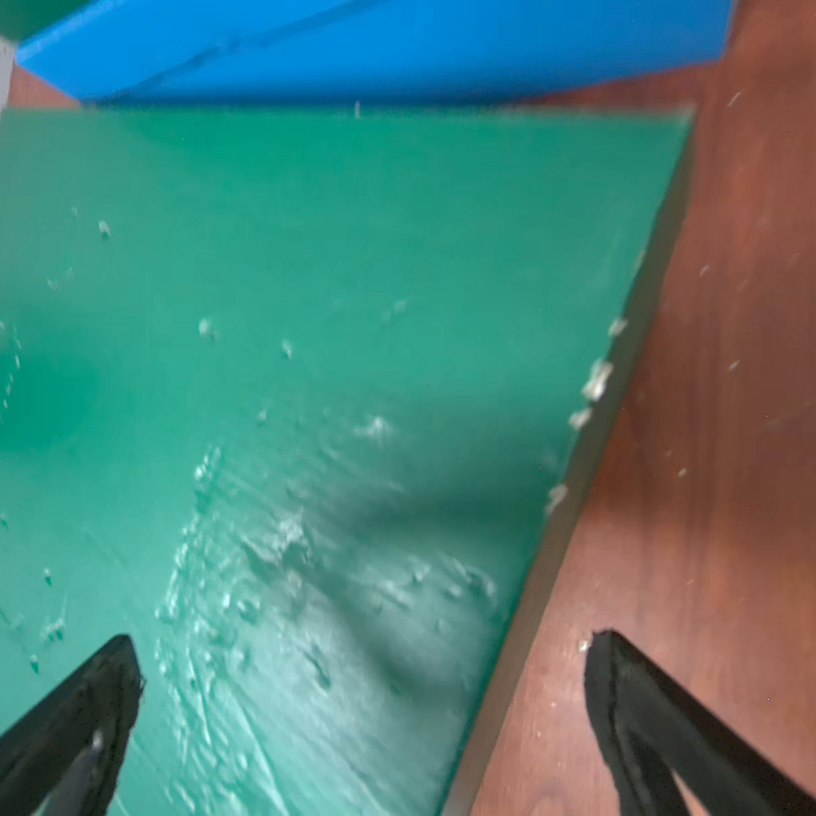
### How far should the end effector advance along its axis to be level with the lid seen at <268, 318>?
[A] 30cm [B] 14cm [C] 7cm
C

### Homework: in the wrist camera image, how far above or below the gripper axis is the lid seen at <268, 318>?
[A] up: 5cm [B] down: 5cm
A

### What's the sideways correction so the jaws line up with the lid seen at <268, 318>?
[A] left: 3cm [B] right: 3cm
A

